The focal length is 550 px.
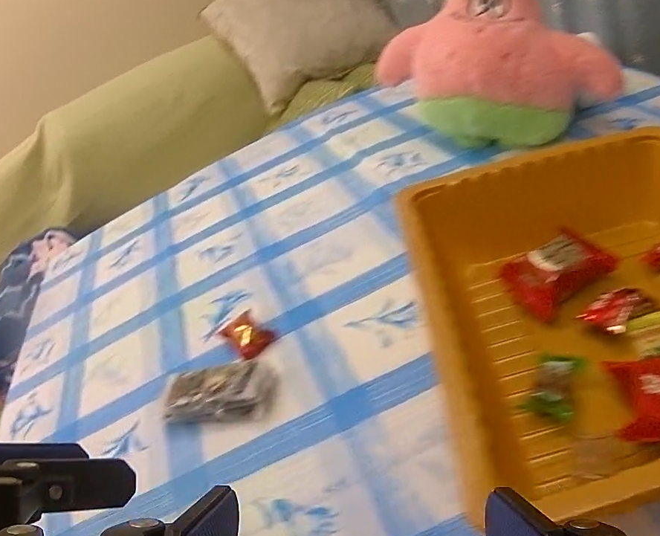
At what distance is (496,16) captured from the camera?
48.6cm

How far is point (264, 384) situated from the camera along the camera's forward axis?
14.56 inches

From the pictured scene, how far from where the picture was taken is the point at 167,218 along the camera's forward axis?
0.732m

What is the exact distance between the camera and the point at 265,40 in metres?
1.407

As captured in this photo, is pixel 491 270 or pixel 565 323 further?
pixel 491 270

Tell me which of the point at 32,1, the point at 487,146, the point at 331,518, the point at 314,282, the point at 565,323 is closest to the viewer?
the point at 331,518

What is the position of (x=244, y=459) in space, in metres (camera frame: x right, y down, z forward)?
(-0.055, 0.118, 0.332)

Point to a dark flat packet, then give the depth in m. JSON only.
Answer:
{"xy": [221, 395], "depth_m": 0.358}

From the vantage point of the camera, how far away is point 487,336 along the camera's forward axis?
33.8 cm

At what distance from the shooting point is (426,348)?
0.358 meters

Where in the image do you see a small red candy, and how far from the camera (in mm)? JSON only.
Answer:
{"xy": [247, 334], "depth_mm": 420}

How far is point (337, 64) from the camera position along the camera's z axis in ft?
4.641

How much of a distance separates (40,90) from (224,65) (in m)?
0.598

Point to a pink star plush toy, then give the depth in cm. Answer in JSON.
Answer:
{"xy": [494, 51], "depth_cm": 47.4}

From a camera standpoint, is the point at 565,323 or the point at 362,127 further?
the point at 362,127

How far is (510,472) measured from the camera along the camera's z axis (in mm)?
227

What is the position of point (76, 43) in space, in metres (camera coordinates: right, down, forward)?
(-0.785, -0.728, 1.513)

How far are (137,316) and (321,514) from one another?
1.101ft

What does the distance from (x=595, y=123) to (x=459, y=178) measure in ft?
0.901

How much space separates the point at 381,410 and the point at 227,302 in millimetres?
217
